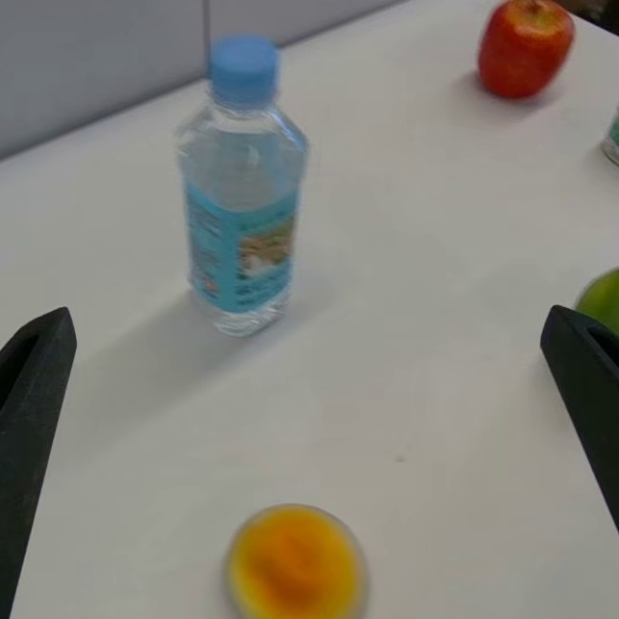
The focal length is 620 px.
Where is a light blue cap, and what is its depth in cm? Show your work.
Location: (242, 54)
Edges: (210, 71), (276, 71)
Apparent size = 276 - 210 = 66 px
True size ≈ 3.0 cm
Distance from the camera = focal length · true size / apparent size = 620 · 3.0 / 66 = 28.2 cm
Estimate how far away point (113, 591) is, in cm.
30.7
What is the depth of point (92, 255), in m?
0.440
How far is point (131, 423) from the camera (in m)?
0.363
